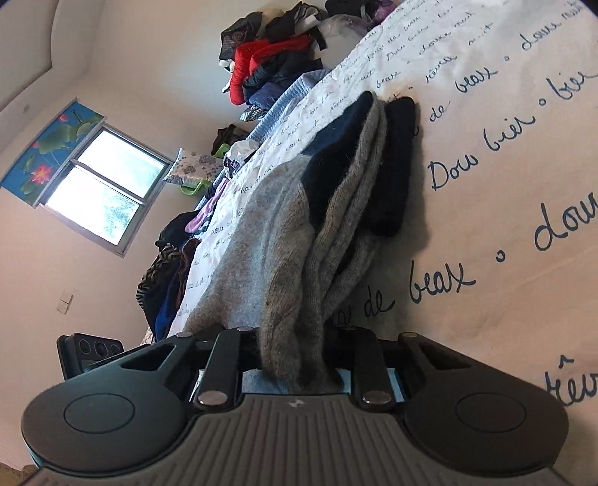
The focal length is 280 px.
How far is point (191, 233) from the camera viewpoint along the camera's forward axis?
1205 mm

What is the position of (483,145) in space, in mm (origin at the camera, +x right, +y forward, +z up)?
(110, 130, 61)

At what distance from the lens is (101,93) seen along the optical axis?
2.234 m

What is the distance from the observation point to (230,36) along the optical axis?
153.7 cm

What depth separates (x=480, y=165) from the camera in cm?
12.9

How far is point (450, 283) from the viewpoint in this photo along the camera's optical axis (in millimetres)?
120

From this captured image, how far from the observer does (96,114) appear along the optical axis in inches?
85.33

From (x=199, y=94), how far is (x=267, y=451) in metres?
3.073

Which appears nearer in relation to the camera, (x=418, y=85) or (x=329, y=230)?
(x=329, y=230)

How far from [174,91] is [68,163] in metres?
1.319

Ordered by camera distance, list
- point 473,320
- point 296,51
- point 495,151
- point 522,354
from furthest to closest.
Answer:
point 296,51 → point 495,151 → point 473,320 → point 522,354

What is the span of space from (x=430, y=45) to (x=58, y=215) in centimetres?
266.4

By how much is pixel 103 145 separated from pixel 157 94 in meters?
0.815

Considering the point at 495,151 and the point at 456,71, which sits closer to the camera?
the point at 495,151

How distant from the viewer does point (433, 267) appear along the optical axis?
5.26 inches

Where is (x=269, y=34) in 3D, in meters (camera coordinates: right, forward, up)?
(-0.183, 1.493, 1.471)

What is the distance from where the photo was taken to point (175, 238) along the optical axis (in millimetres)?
1245
